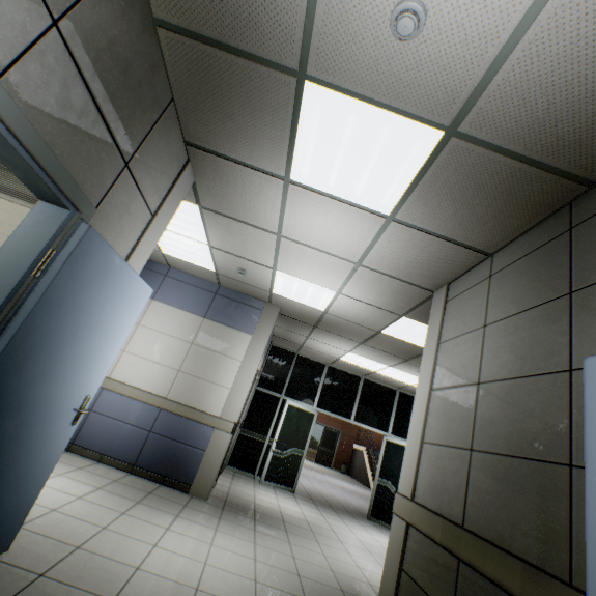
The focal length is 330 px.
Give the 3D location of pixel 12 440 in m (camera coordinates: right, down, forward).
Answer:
(-1.70, 0.84, 2.07)

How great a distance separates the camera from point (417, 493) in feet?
9.54

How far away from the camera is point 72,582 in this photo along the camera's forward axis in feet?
7.69

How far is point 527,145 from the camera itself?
1.95 meters

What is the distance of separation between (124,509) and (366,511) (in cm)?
769

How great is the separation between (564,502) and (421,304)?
289 centimetres

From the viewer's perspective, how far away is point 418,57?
1715 millimetres

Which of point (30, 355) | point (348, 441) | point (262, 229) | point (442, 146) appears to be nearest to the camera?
point (30, 355)

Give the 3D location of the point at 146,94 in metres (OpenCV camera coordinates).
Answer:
(-1.04, -1.41, 2.26)

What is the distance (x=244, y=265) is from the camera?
510 centimetres

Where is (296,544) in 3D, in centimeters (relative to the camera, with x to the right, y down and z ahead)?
(0, 335, 467)

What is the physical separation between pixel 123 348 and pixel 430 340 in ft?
16.2

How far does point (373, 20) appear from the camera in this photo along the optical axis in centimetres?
163

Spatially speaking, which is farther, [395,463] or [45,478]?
[395,463]

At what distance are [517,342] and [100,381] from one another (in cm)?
318

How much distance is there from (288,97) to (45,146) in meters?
1.45

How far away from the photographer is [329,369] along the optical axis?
945cm

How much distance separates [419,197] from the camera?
2626mm

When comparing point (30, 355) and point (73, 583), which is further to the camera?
point (73, 583)

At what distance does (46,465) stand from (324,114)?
3.15 meters

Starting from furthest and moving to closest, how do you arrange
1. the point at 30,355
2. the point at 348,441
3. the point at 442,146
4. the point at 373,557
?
the point at 348,441, the point at 373,557, the point at 442,146, the point at 30,355

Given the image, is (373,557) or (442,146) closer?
(442,146)

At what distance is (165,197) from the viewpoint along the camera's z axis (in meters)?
3.02
